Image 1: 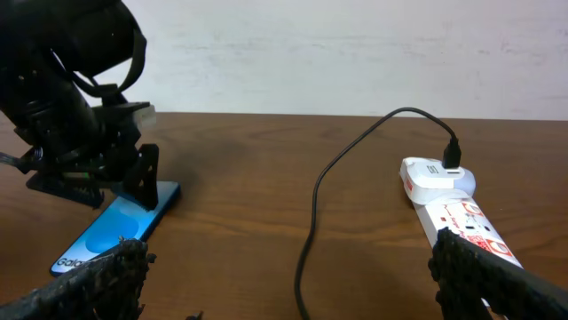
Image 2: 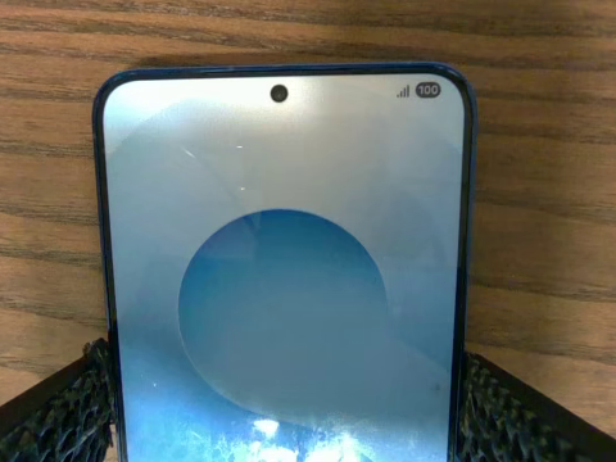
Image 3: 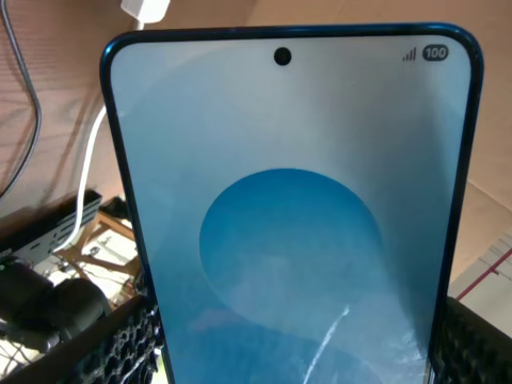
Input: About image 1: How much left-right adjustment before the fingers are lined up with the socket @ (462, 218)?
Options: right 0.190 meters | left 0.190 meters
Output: right 0.190 meters
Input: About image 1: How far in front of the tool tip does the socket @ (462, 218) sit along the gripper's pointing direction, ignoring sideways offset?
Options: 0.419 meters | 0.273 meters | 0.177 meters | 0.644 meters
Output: 0.177 meters
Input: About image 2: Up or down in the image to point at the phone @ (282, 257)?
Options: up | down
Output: up
